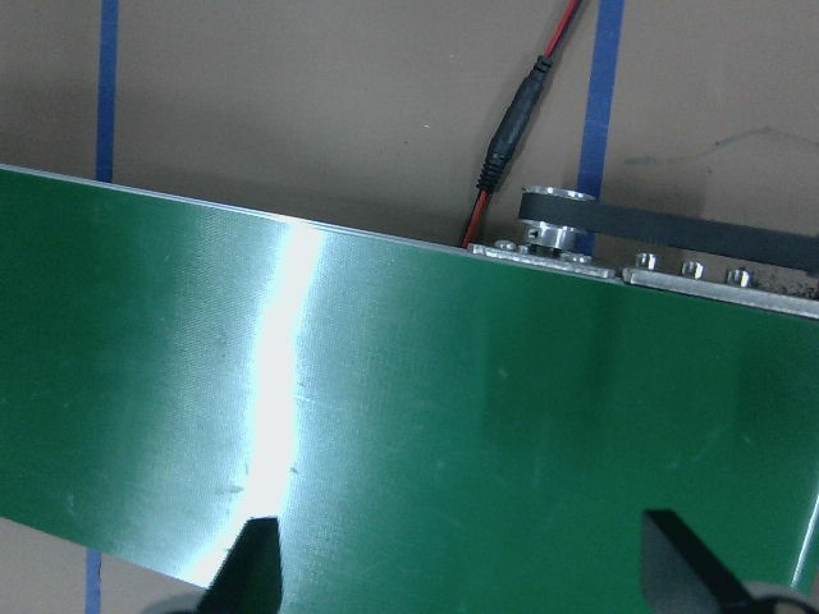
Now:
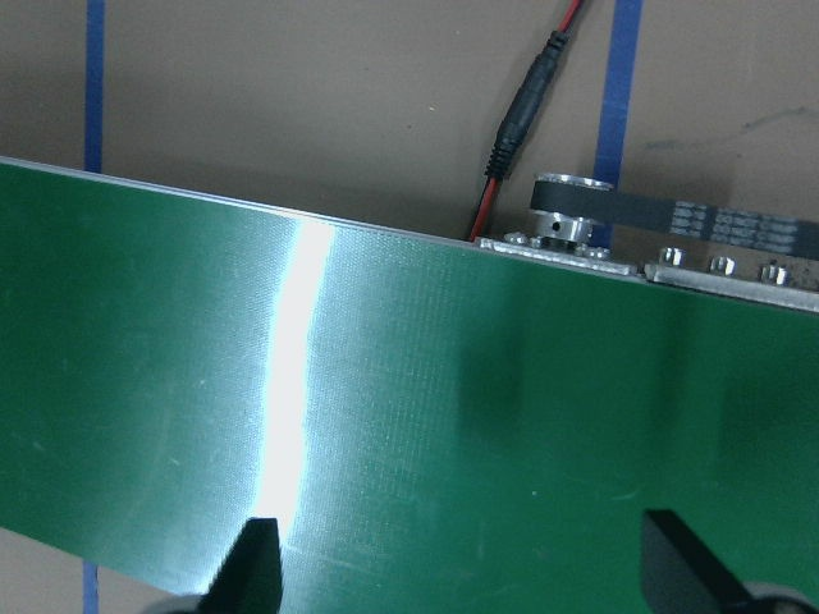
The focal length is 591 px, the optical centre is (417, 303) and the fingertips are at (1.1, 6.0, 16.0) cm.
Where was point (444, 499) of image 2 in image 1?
[434, 494]
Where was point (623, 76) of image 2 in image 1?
[604, 97]
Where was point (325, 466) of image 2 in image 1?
[317, 463]
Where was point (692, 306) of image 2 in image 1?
[665, 305]
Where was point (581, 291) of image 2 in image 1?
[564, 292]
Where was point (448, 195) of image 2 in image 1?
[442, 205]
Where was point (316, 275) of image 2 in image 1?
[307, 277]
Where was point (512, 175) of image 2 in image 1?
[502, 188]
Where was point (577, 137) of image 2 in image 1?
[562, 153]
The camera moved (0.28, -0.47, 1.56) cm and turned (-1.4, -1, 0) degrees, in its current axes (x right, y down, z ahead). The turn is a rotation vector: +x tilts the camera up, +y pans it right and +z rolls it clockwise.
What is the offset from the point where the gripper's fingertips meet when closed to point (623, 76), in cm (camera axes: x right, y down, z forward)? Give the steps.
Match in image 1: (604, 97)
Lens distortion: small
Without the rotation = (604, 97) rotated by (1.4, 1, 0) degrees = (617, 79)
Parallax in x = 617 - 623 = -6 px, too small to triangulate
Depth by eye ~ 22.9 cm
Right of the camera = (x - centre x) * depth / focal length = (623 - 417) * 22.9 / 591 = 8.0 cm
Down from the camera = (y - centre y) * depth / focal length = (76 - 303) * 22.9 / 591 = -8.8 cm
Offset = (right, down, depth) - fingertips = (8.0, -8.8, 22.9) - (1.1, 6.0, 16.0) = (6.9, -14.8, 6.9) cm
If I closed now, would that point be between the fingertips? no
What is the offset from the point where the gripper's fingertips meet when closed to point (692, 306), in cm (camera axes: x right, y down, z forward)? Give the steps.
Match in image 1: (665, 305)
Lens distortion: small
Without the rotation = (665, 305) rotated by (1.4, 1, 0) degrees = (677, 291)
Parallax in x = 677 - 692 = -15 px
Pixels from centre = 677 - 417 = 260 px
Depth = (focal length * move right - pixels from centre * move ahead) / parallax = (591 * 0.28 - 260 * 1.56) / (-15) = (165.48 - 405.6) / (-15) = -240.12 / (-15) = 16.0 cm
Right of the camera = (x - centre x) * depth / focal length = (692 - 417) * 16.0 / 591 = 7.4 cm
Down from the camera = (y - centre y) * depth / focal length = (306 - 303) * 16.0 / 591 = 0.1 cm
Offset = (right, down, depth) - fingertips = (7.4, 0.1, 16.0) - (1.1, 6.0, 16.0) = (6.3, -5.9, 0.0) cm
If I closed now, would that point be between the fingertips? no
